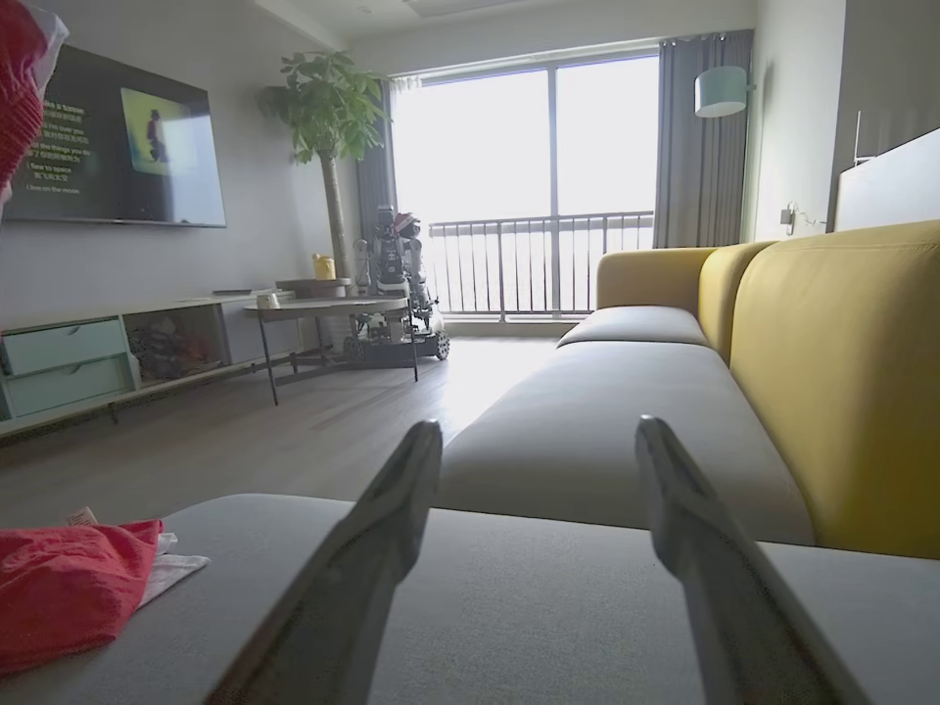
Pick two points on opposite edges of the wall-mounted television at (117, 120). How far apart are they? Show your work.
Actual span ≈ 70.1 cm
Edge pixels: (114, 222), (120, 64)
Span in pixels = √((120 − 114)² + (222 − 64)²) = 158 px
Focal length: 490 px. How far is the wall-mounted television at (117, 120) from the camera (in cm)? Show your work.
Distance from the camera = focal length × actual span ÷ span in pixels = 490 × 70.1 ÷ 158 = 217.4 cm
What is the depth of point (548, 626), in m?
0.34
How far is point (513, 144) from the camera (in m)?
3.52
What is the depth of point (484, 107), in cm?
350.7
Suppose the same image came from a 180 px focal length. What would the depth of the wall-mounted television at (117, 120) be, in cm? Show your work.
Distance from the camera = focal length × actual span ÷ span in pixels = 180 × 70.1 ÷ 158 = 79.9 cm
